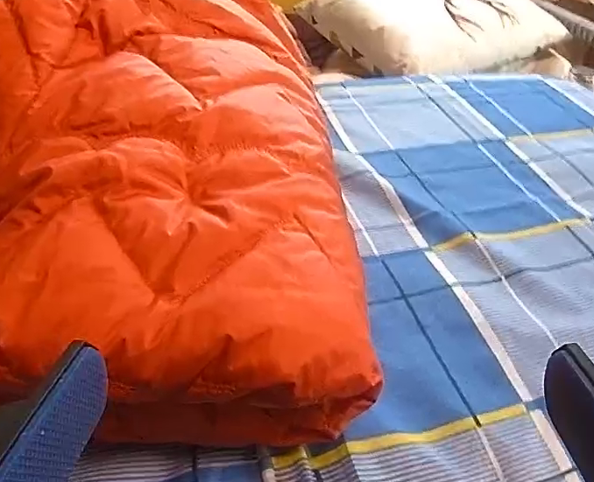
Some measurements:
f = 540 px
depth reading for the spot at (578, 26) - 102.4 cm
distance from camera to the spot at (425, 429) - 26.4 cm
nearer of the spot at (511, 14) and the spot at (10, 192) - the spot at (10, 192)
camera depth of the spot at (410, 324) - 33.2 cm
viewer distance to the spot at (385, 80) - 65.8 cm
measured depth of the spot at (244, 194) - 24.3 cm
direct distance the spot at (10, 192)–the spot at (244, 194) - 11.3 cm
